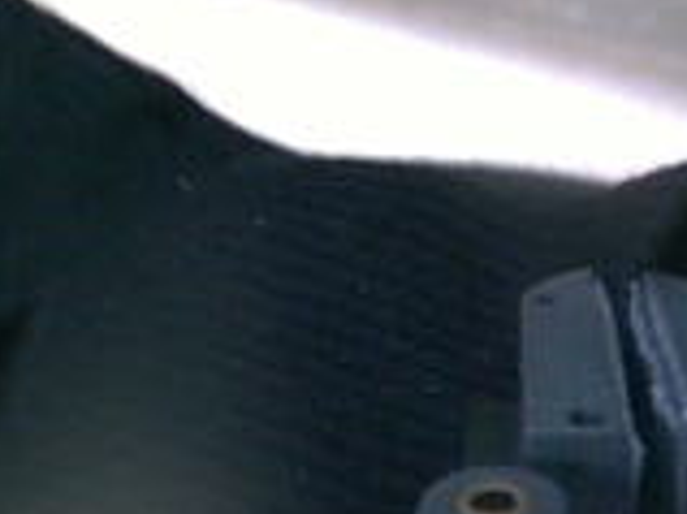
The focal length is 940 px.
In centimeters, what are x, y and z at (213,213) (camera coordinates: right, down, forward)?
(-1.8, -0.6, 14.5)

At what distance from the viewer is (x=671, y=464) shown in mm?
75

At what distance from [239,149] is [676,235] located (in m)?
0.095

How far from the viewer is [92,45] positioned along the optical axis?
207mm

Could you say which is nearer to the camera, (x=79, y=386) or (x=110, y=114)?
(x=79, y=386)

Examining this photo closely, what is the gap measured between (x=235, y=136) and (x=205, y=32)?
0.036m

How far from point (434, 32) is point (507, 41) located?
1.6 centimetres

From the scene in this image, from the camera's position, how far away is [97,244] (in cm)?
16.5

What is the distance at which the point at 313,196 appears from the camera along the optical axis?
0.134 m

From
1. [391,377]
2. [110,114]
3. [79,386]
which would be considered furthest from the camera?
[110,114]

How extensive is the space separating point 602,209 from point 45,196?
0.109 metres

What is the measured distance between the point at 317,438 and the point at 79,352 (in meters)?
0.047

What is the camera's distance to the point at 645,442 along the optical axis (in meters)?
0.080

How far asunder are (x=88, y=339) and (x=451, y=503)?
0.277 ft

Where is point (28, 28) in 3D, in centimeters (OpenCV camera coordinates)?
(-6.4, -4.8, 21.5)

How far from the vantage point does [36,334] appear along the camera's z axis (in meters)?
0.151

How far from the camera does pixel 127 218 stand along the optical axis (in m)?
0.166

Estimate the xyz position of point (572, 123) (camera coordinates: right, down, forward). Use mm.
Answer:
(38, -22, 153)

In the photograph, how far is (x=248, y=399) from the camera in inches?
4.63

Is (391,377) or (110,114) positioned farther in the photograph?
(110,114)

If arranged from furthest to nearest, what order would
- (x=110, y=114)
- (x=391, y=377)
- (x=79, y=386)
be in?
(x=110, y=114) > (x=79, y=386) > (x=391, y=377)

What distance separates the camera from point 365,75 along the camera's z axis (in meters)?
0.180
